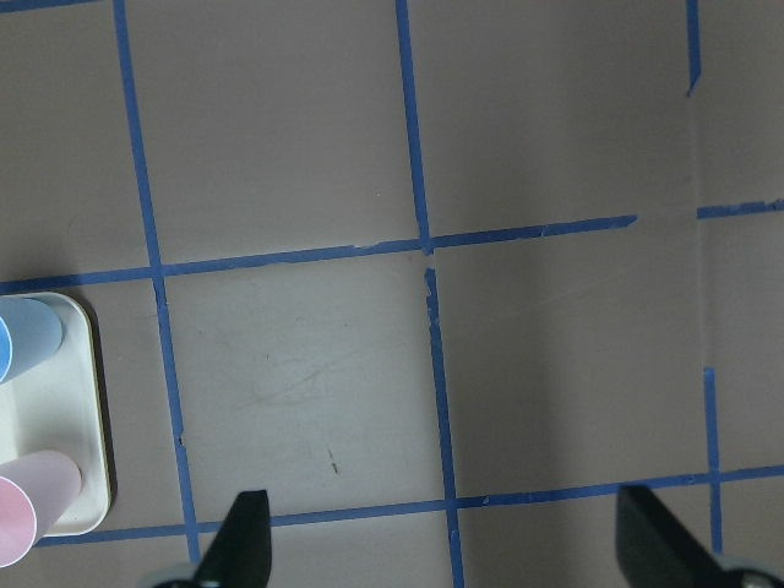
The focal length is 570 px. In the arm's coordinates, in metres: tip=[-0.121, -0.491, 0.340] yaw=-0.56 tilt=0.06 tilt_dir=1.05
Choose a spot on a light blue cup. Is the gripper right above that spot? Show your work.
Light blue cup: at (31, 327)
Spot straight below the gripper: (413, 340)
Error right in the image ≈ -0.308 m
Error up in the image ≈ 0.025 m
Image right, in the arm's axes = (cos(yaw), sin(yaw)) = (cos(-0.56), sin(-0.56)) = (0.847, -0.531)
Image up, in the arm's axes = (-sin(yaw), cos(yaw)) = (0.531, 0.847)
Move = error right × image right + error up × image up = -0.308 × (0.847, -0.531) + 0.025 × (0.531, 0.847) = (-0.248, 0.185) m
Target = tip + move = (-0.121, -0.491) + (-0.248, 0.185) = (-0.369, -0.306) m
Length of the move = √((-0.248)² + 0.185²) = 0.309 m
Lined up (within 0.02 m)? 0.309 ≥ 0.02, so no
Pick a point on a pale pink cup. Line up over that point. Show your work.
Pale pink cup: at (39, 483)
Spot straight below the gripper: (413, 340)
Error right in the image ≈ -0.305 m
Error up in the image ≈ -0.100 m
Image right, in the arm's axes = (cos(yaw), sin(yaw)) = (cos(-0.56), sin(-0.56)) = (0.847, -0.531)
Image up, in the arm's axes = (-sin(yaw), cos(yaw)) = (0.531, 0.847)
Move = error right × image right + error up × image up = -0.305 × (0.847, -0.531) + (-0.100) × (0.531, 0.847) = (-0.311, 0.077) m
Target = tip + move = (-0.121, -0.491) + (-0.311, 0.077) = (-0.432, -0.414) m
Length of the move = √((-0.311)² + 0.077²) = 0.320 m
Already lined up (within 0.02 m)? 0.320 ≥ 0.02, so no
